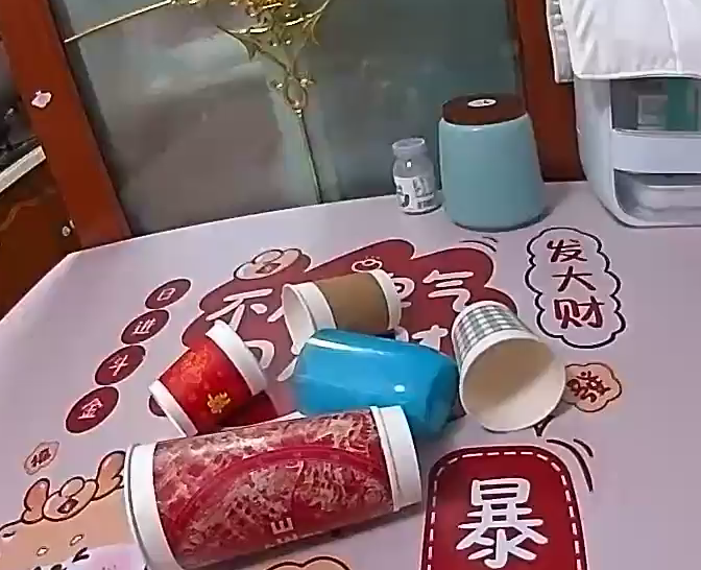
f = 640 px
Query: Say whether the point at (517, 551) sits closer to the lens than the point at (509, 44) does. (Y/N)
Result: Y
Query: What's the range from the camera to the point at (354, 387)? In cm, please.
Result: About 44.0 cm
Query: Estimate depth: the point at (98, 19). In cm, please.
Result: About 84.0 cm
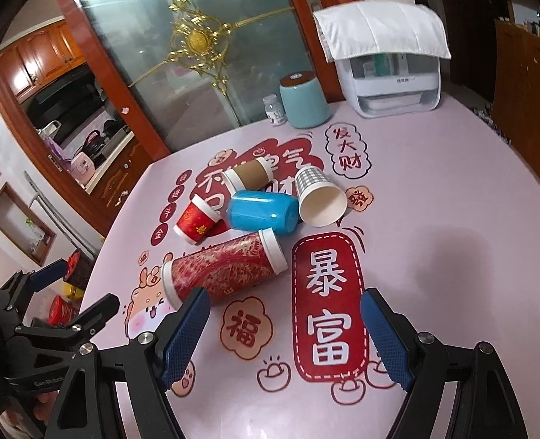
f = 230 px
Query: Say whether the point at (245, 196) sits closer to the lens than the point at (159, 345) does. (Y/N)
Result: N
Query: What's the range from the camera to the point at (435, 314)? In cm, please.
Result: About 21.4 cm
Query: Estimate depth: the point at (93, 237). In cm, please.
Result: About 130.5 cm
